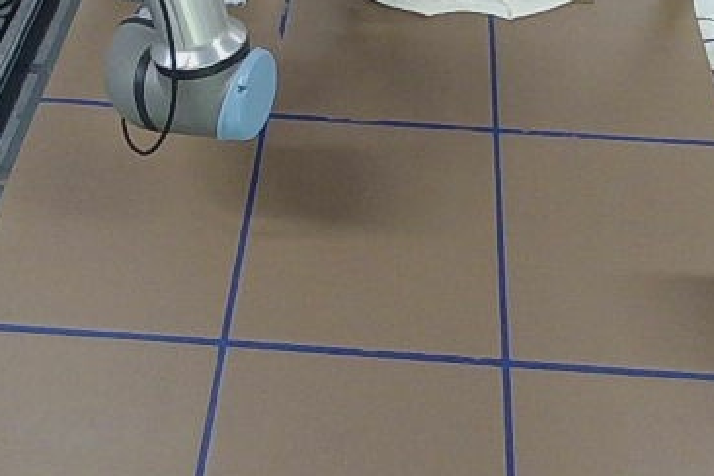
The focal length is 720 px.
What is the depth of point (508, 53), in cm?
134.4
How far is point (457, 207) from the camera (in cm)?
115.1
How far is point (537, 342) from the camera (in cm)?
102.6
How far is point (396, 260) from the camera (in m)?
1.09
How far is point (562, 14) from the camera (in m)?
1.40
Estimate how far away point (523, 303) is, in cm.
105.8
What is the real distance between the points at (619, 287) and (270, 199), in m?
0.55
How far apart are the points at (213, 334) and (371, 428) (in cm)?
25.9
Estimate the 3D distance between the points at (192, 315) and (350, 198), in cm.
30.1
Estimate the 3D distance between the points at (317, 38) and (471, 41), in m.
0.29
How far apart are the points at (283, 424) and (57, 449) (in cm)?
29.6
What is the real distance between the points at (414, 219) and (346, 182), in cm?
12.9
